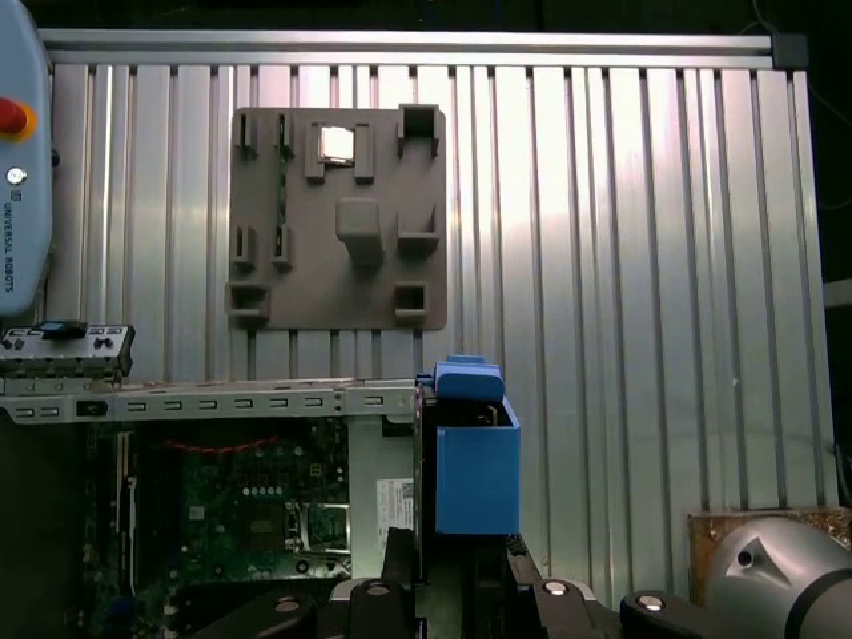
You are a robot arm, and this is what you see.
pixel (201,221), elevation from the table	0.0 inches
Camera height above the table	20.0 inches
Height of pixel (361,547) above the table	6.2 inches
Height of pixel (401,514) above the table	6.2 inches
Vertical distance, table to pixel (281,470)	0.7 inches
